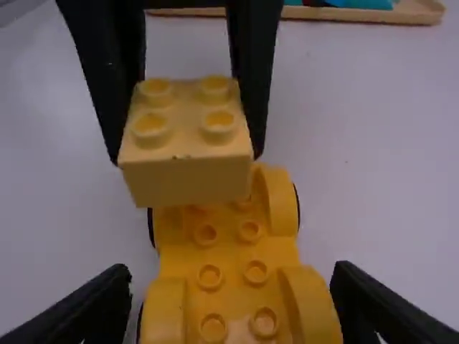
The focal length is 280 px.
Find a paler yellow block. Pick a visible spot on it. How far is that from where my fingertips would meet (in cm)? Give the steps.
Where the fingertips would meet: pixel (232, 278), depth ≈ 9.5 cm
Paler yellow block: pixel (187, 153), depth ≈ 6.9 cm
Ahead = object depth − fingertip depth = 6.9 − 9.5 = -2.6 cm
Right of the fingertips ≈ -1.1 cm
Down from the fingertips ≈ -4.0 cm
Distance = √(ahead² + right² + down²) = √((-2.6)² + (-1.1)² + (-4.0)²) = 4.9 cm
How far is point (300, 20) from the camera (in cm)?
33.6
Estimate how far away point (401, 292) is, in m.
0.115
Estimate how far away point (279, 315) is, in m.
0.084
